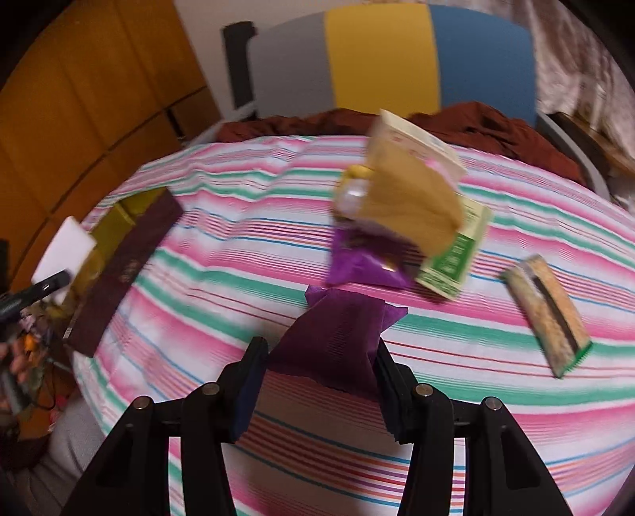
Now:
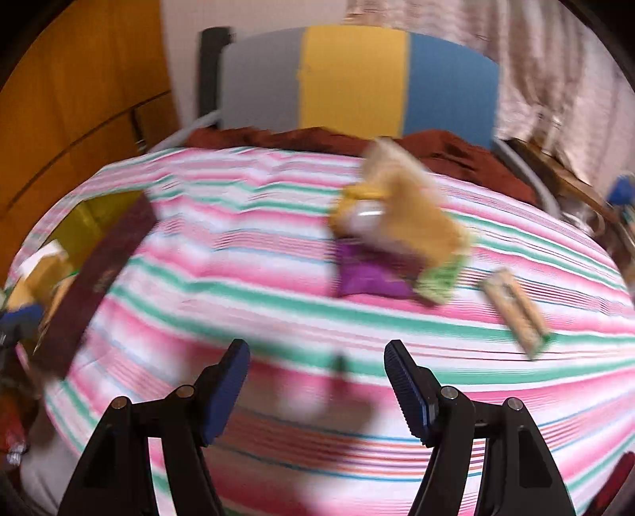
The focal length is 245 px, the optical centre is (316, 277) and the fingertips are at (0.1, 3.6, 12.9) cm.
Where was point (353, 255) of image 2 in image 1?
[344, 241]
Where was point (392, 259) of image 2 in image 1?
[397, 244]
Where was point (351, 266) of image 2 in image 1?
[342, 253]
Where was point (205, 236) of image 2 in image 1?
[218, 227]
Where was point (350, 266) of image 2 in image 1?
[341, 253]
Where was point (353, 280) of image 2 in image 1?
[343, 269]
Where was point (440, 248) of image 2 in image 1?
[437, 233]
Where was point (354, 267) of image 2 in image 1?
[345, 254]
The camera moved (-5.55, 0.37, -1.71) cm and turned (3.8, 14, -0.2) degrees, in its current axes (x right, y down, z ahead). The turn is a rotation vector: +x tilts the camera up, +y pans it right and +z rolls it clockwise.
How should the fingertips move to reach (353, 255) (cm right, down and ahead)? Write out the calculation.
Same point in image 1: (344, 241)
Lens distortion: small
Corrected for the turn = (344, 241) rotated by (-3.8, -14, 0.2) degrees = (284, 257)
Shift in x = 284 - 353 = -69 px
Pixels from centre = 284 - 316 = -32 px
Depth = (focal length * move right - pixels from centre * move ahead) / shift = (245 * (-5.55) - (-32) * (-1.71)) / (-69) = (-1359.75 - 54.72) / (-69) = -1414.47 / (-69) = 20.5 cm
Right of the camera = (x - centre x) * depth / focal length = (353 - 316) * 20.5 / 245 = 3.1 cm
Down from the camera = (y - centre y) * depth / focal length = (255 - 277) * 20.5 / 245 = -1.8 cm
From the fingertips = (right, down, depth) - fingertips = (3.1, -1.8, 20.5) - (0.1, 3.6, 12.9) = (3.0, -5.4, 7.6) cm
Between the fingers? no
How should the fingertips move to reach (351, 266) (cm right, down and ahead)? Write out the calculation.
Same point in image 1: (342, 253)
Lens distortion: small
Corrected for the turn = (342, 253) rotated by (-3.8, -14, 0.2) degrees = (282, 269)
Shift in x = 282 - 351 = -69 px
Pixels from centre = 282 - 316 = -34 px
Depth = (focal length * move right - pixels from centre * move ahead) / shift = (245 * (-5.55) - (-34) * (-1.71)) / (-69) = (-1359.75 - 58.14) / (-69) = -1417.89 / (-69) = 20.5 cm
Right of the camera = (x - centre x) * depth / focal length = (351 - 316) * 20.5 / 245 = 2.9 cm
Down from the camera = (y - centre y) * depth / focal length = (266 - 277) * 20.5 / 245 = -0.9 cm
From the fingertips = (right, down, depth) - fingertips = (2.9, -0.9, 20.5) - (0.1, 3.6, 12.9) = (2.8, -4.5, 7.6) cm
Between the fingers? no
